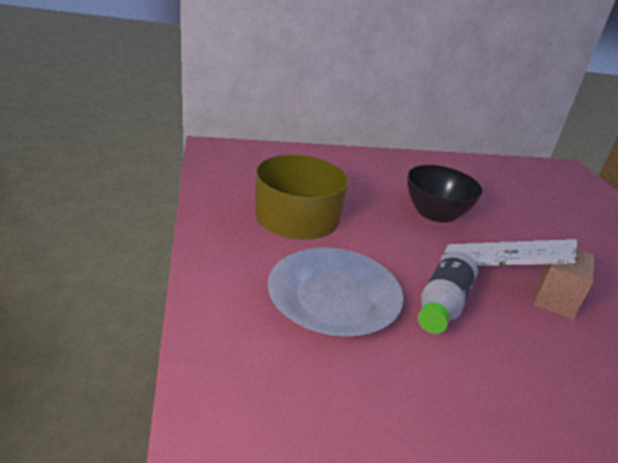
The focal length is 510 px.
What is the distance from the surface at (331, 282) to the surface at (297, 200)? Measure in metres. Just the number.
0.109
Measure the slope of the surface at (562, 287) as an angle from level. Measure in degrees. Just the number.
90
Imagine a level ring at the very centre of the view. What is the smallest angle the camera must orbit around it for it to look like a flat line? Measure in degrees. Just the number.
33
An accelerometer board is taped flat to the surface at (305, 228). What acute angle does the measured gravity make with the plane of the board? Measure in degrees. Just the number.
2
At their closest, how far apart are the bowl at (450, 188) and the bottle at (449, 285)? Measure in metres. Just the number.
0.111
